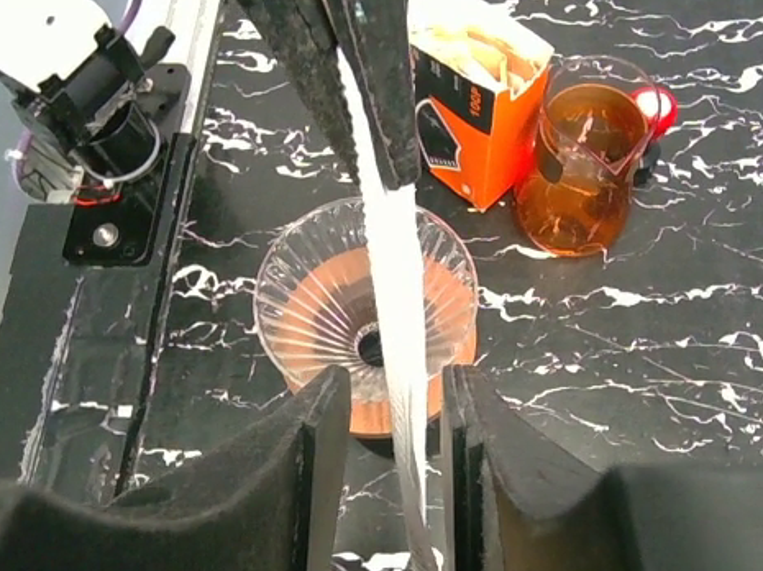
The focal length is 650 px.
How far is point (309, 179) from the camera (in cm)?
53.0
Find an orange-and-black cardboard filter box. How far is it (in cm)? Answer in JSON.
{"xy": [481, 66], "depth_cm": 40.4}
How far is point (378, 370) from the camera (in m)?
0.322
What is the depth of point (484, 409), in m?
0.111
